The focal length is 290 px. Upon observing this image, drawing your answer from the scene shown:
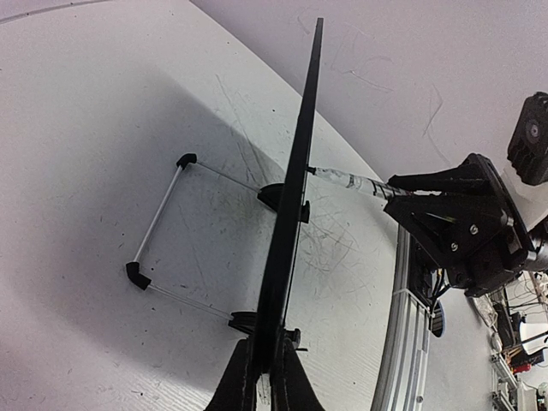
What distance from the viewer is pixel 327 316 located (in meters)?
0.327

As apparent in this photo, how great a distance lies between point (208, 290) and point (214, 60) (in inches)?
15.43

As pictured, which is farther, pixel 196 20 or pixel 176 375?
pixel 196 20

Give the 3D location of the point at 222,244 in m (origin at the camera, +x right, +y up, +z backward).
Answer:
(-0.045, -0.045, -0.293)

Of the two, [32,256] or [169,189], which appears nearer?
[32,256]

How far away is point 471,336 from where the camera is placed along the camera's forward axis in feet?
1.790

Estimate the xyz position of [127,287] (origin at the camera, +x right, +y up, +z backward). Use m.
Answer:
(-0.115, -0.071, -0.214)

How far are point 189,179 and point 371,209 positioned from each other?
35.5cm

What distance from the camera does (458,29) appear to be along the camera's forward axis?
41.2 centimetres

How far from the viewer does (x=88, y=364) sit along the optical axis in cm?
16.3

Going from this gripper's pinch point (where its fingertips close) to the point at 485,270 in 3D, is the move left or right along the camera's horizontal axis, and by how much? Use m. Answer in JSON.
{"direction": "right", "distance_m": 0.157}

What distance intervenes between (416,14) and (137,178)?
561 mm

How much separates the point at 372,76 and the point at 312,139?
0.646 ft

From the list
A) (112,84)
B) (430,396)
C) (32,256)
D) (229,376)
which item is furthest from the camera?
(430,396)

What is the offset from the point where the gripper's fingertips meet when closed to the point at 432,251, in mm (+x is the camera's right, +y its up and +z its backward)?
(124, 13, -99)

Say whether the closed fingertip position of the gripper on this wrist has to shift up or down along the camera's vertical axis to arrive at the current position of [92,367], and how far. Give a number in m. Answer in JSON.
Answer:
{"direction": "down", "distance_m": 0.072}

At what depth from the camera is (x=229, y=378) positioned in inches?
2.58

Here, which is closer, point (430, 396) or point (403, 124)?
point (430, 396)

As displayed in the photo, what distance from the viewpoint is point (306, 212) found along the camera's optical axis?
396mm

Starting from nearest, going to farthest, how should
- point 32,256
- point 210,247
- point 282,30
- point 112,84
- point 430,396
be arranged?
point 32,256, point 210,247, point 112,84, point 430,396, point 282,30

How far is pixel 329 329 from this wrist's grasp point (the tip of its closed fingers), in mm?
256

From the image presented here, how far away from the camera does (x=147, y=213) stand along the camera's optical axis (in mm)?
259

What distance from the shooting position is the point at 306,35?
0.543 meters

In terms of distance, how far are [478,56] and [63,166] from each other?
68.5cm

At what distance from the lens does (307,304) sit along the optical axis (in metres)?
0.319

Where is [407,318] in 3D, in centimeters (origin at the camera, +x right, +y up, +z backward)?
(22.4, -18.8, -40.3)

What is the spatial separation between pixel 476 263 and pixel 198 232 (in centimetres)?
24.9
